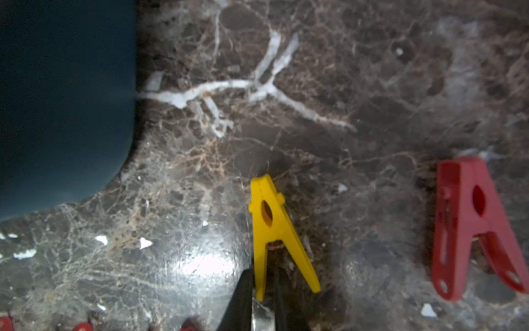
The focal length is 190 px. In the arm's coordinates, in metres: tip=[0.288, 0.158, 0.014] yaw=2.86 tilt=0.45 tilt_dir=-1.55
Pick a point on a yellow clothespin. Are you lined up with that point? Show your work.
Yellow clothespin: at (272, 226)
Spot straight below the gripper: (262, 276)
Offset right in the picture ~ 0.006 m
Offset up in the picture ~ 0.027 m
Picture right, in the arm's axes = (cos(yaw), sin(yaw)) = (cos(2.86), sin(2.86)) = (-0.961, 0.278)
Picture up, in the arm's axes = (-sin(yaw), cos(yaw)) = (-0.278, -0.961)
Move = offset right * picture right + offset up * picture up = 0.006 * (-0.961, 0.278) + 0.027 * (-0.278, -0.961) = (-0.013, -0.024) m
Target = tip + move = (0.288, 0.158) + (-0.013, -0.024) = (0.275, 0.134) m
Length of the move = sqrt((-0.013)**2 + (-0.024)**2) = 0.027 m
Lined up (within 0.02 m)? 0.027 >= 0.02, so no
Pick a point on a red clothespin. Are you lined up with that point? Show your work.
Red clothespin: at (469, 223)
Spot straight below the gripper: (262, 276)
Offset right in the picture ~ 0.085 m
Offset up in the picture ~ 0.032 m
Picture right, in the arm's axes = (cos(yaw), sin(yaw)) = (cos(2.86), sin(2.86)) = (-0.961, 0.278)
Picture up, in the arm's axes = (-sin(yaw), cos(yaw)) = (-0.278, -0.961)
Move = offset right * picture right + offset up * picture up = 0.085 * (-0.961, 0.278) + 0.032 * (-0.278, -0.961) = (-0.091, -0.007) m
Target = tip + move = (0.288, 0.158) + (-0.091, -0.007) = (0.197, 0.151) m
Length of the move = sqrt((-0.091)**2 + (-0.007)**2) = 0.091 m
Lined up (within 0.02 m)? 0.091 >= 0.02, so no
